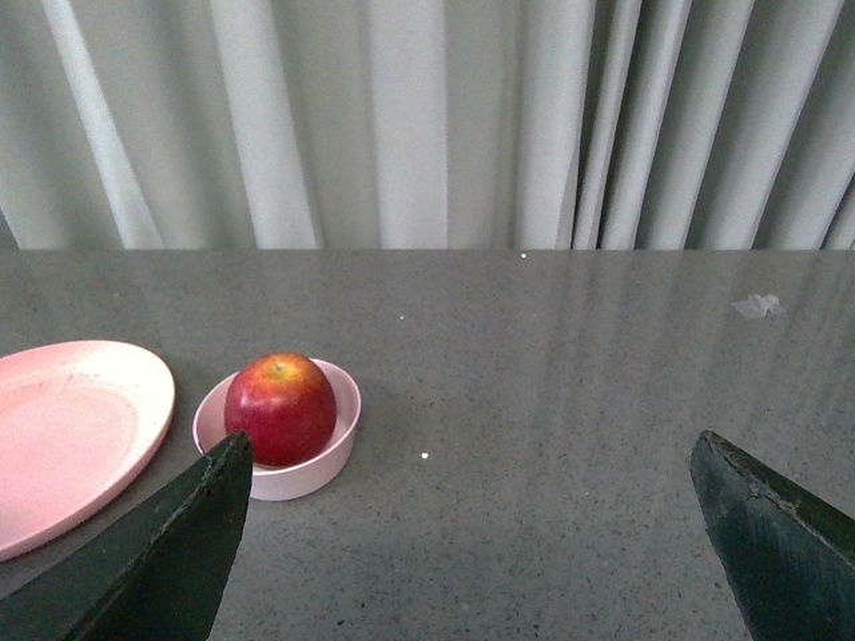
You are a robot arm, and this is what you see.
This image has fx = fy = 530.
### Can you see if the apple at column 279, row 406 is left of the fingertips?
yes

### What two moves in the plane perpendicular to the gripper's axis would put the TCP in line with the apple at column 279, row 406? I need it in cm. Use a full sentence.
It's 10.6 cm left and 15.0 cm down in the gripper's frame.

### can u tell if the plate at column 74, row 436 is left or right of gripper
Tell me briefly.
I'd say left.

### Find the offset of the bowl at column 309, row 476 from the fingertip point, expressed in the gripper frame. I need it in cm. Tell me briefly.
I'd say 8.9 cm left, 19.9 cm down and 18.5 cm forward.

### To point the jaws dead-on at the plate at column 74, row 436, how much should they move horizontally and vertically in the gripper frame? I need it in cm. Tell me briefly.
It's 29.2 cm left and 21.7 cm down.

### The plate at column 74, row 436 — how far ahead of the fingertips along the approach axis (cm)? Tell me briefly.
Roughly 24.4 cm.

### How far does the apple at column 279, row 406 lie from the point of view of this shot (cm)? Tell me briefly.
It's roughly 34.8 cm from the lens.

